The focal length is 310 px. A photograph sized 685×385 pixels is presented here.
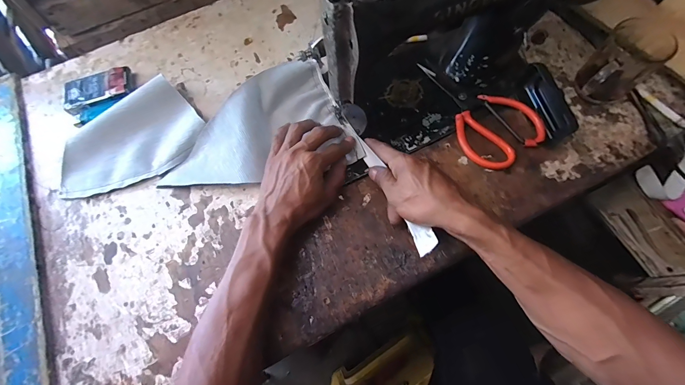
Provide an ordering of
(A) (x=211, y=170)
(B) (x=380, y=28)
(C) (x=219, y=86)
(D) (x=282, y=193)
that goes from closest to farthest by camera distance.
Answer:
(B) (x=380, y=28), (D) (x=282, y=193), (A) (x=211, y=170), (C) (x=219, y=86)

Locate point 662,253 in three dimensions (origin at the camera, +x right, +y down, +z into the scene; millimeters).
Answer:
(481, 92, 473)

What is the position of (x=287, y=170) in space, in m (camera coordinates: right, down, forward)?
(-0.065, -0.026, 0.372)

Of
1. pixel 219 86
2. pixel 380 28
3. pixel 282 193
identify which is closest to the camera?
pixel 380 28

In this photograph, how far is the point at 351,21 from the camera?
28.6 cm

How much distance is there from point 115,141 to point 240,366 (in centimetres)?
37.1

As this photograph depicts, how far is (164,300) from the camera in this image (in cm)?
37.4

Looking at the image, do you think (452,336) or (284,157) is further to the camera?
(452,336)

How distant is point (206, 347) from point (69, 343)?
0.204 meters

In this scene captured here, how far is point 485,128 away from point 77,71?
0.654 meters

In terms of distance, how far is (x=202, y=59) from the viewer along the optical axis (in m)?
0.515

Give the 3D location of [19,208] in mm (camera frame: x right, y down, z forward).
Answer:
(-436, 21, 424)

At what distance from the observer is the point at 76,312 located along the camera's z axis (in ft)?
1.227

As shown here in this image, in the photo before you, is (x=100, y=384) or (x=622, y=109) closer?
(x=100, y=384)

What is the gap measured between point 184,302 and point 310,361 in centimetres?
70.7

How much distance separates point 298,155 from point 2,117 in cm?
48.8

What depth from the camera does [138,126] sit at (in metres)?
0.461

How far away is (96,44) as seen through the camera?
2.019ft

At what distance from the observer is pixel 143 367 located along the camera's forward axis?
346 mm

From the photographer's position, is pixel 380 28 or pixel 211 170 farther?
pixel 211 170

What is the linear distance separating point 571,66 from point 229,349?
0.584 meters

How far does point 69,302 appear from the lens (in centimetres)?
37.9

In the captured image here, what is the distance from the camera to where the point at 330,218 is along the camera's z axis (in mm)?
405
